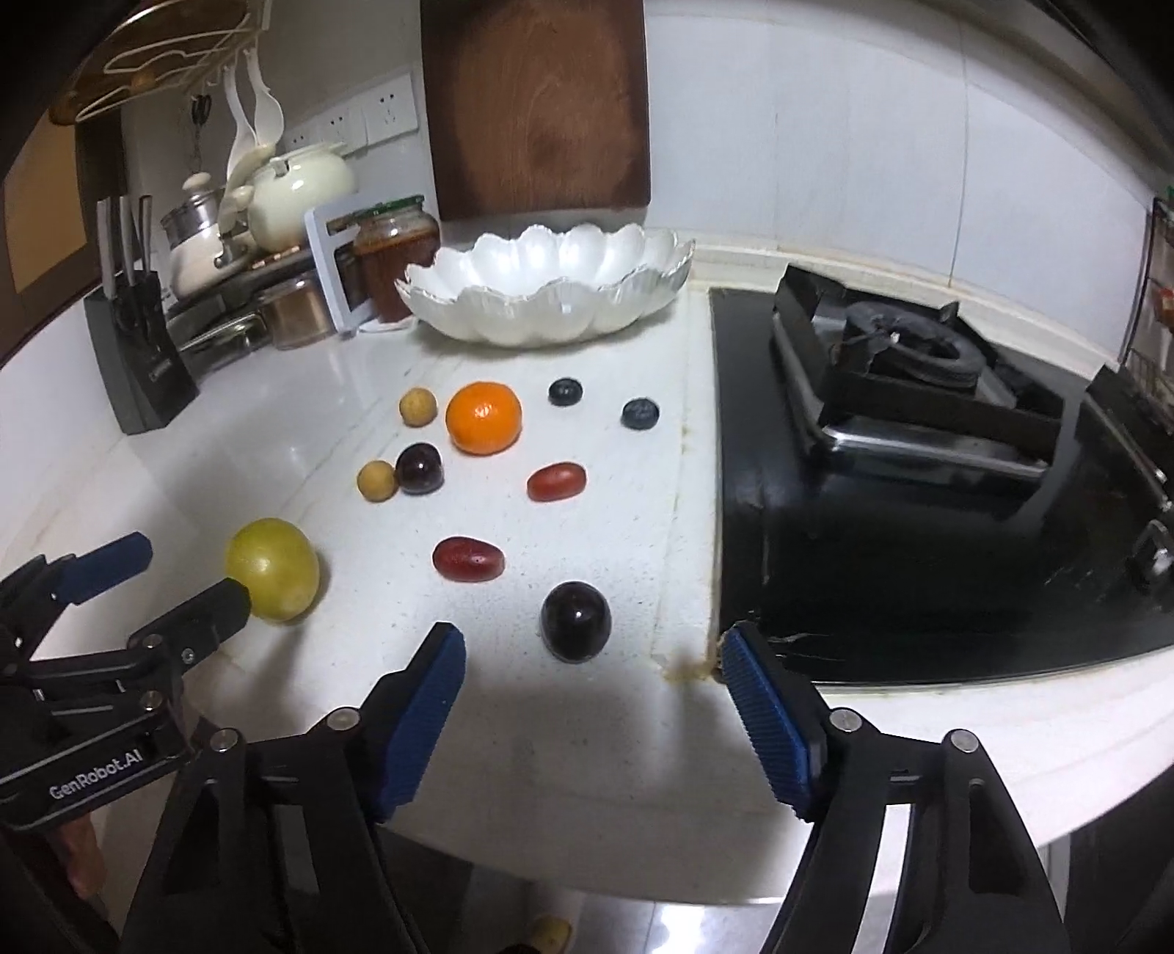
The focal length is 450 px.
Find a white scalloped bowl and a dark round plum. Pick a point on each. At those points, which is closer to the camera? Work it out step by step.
White scalloped bowl: at (642, 269), depth ≈ 29.2 cm
Dark round plum: at (577, 614), depth ≈ 15.3 cm
Comparison: 15.3 < 29.2
Answer: dark round plum
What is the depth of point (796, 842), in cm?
10.4
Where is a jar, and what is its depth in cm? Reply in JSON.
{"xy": [397, 236], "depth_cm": 39.2}
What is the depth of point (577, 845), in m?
0.11
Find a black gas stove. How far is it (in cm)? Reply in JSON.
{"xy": [939, 505], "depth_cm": 19.7}
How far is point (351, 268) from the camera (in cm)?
42.6
